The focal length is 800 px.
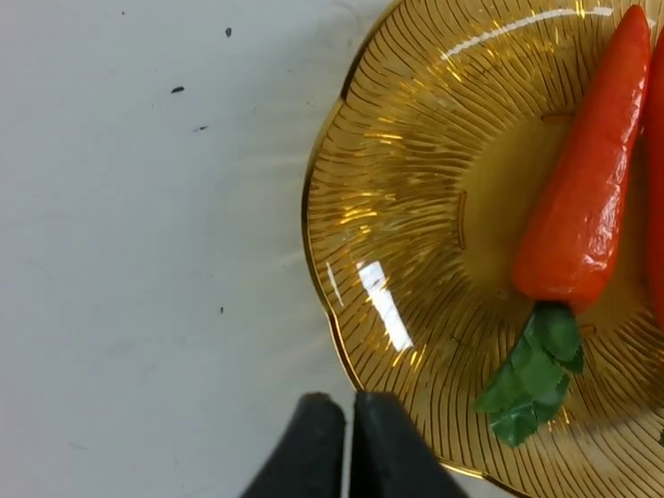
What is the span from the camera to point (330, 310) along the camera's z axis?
0.339 meters

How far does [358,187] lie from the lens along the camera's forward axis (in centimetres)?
35.9

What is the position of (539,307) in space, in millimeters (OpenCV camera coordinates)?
(90, 26, 348)

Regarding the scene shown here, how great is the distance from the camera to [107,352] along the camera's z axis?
0.369 m

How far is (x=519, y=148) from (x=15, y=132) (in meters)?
0.238

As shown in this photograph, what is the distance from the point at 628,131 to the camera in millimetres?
352

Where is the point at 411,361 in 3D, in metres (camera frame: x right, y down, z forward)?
(0.037, 0.052, 0.364)

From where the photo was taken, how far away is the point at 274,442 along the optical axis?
37.0 cm

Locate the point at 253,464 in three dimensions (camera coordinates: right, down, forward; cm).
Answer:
(-3.6, 10.0, 36.9)

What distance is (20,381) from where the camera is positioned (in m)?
0.367

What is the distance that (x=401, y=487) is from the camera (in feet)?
0.285

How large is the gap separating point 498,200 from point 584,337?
76 millimetres

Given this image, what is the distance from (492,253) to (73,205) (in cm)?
19.8

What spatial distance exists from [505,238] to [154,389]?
17.9cm

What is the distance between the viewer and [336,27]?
385mm

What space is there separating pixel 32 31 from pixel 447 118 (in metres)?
0.200

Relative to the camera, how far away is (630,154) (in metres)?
0.353

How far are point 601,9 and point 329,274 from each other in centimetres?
17.4
